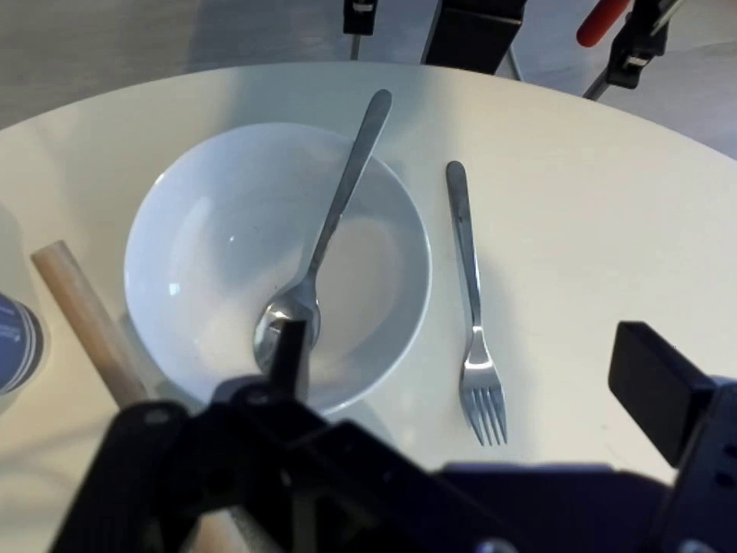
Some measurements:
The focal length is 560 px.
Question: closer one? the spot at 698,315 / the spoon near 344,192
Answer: The spoon near 344,192 is in front.

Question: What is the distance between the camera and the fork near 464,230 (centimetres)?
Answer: I'd estimate 38.7 centimetres.

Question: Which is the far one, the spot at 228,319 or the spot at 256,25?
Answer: Looks like the spot at 256,25.

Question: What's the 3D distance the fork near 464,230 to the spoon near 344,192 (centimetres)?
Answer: ~9.4 centimetres

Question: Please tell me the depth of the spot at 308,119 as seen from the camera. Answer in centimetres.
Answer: Looks like 40.0 centimetres.

